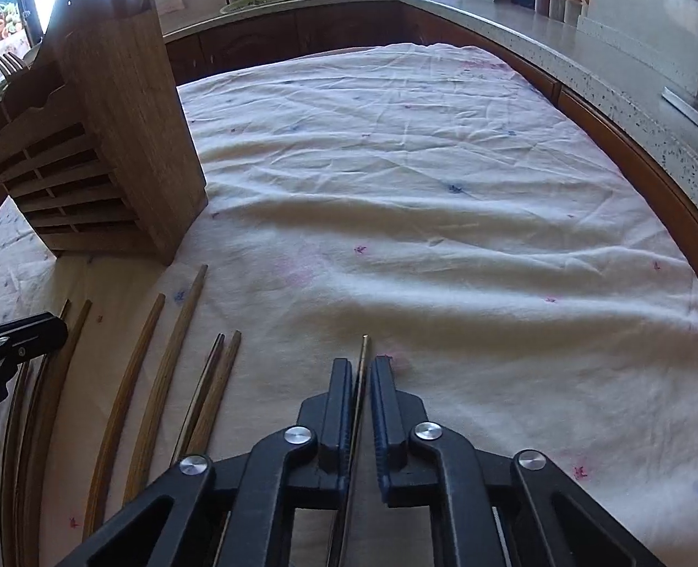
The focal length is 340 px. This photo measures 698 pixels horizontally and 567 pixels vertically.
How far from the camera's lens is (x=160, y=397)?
4.92 inches

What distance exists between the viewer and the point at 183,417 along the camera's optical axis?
12.0 cm

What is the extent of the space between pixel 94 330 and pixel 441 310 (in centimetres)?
18.3

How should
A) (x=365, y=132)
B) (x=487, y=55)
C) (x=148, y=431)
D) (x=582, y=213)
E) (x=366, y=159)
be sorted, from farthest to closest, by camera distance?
(x=487, y=55), (x=365, y=132), (x=366, y=159), (x=582, y=213), (x=148, y=431)

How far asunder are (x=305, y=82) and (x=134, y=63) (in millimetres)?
252

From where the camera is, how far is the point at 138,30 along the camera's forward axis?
106 mm

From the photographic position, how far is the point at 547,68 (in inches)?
10.90

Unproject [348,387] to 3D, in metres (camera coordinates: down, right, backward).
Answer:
(0.033, 0.000, -0.104)

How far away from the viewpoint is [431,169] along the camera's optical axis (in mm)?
203

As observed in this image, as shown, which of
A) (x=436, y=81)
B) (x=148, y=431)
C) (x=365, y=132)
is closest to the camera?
(x=148, y=431)

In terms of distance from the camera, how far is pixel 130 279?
171 millimetres

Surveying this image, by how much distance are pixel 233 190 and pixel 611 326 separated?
0.232 m

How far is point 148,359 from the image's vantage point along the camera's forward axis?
0.138 meters

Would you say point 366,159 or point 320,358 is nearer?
point 320,358

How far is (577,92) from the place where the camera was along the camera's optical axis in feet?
0.794

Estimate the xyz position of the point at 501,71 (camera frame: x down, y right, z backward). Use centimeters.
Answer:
(-26.6, 18.9, -33.3)

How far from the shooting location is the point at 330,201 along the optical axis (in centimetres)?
18.8

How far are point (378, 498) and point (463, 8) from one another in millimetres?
764

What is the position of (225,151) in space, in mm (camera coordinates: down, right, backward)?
(-104, -98, -243)

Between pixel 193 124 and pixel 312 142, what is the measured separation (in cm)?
15.6

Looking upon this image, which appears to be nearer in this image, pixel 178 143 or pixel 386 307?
pixel 386 307

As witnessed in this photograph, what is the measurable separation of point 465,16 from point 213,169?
1.749 feet

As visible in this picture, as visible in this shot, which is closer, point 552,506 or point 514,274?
point 552,506
